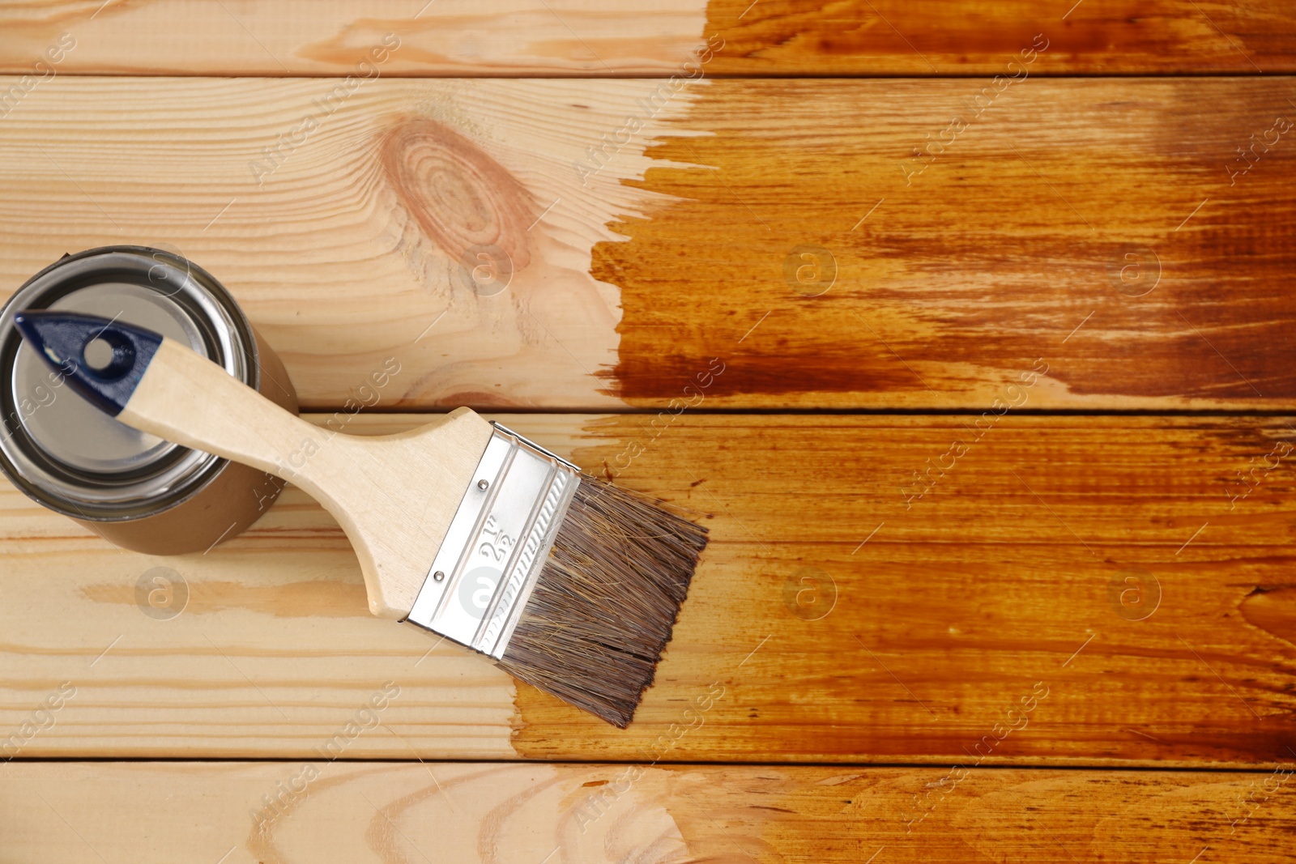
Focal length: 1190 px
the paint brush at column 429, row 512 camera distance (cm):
35.1
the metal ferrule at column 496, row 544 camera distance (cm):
36.0
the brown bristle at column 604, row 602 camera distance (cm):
37.7
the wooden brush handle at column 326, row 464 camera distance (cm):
33.6
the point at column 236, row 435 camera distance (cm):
31.5
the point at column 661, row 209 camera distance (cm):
41.4
